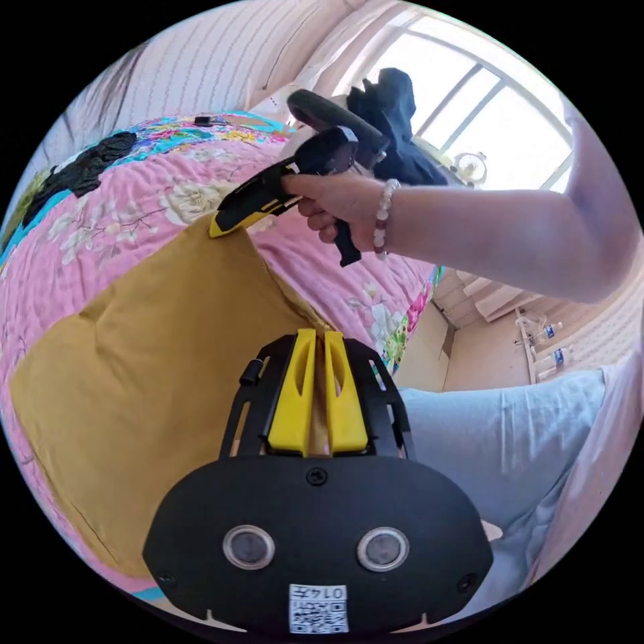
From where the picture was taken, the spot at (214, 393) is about 17.8 centimetres away.
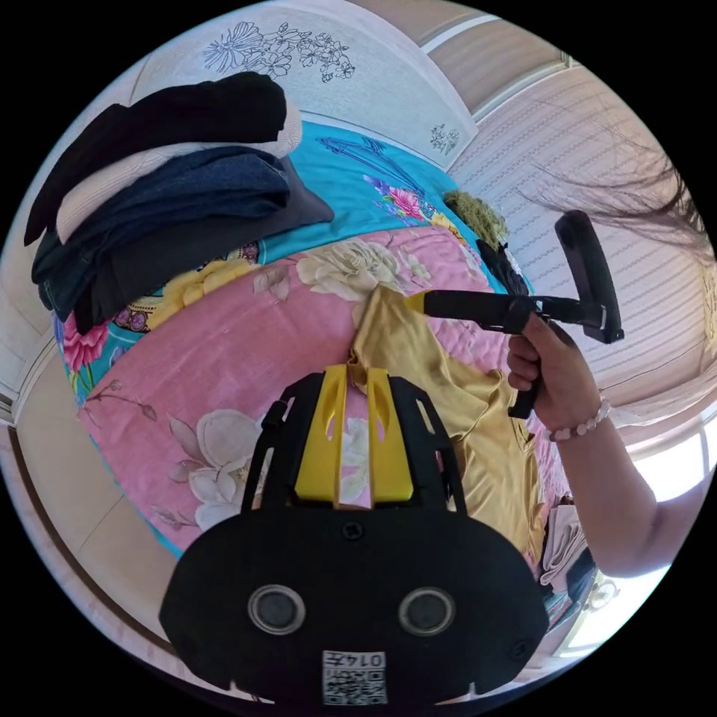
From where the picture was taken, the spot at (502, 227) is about 87.1 centimetres away.
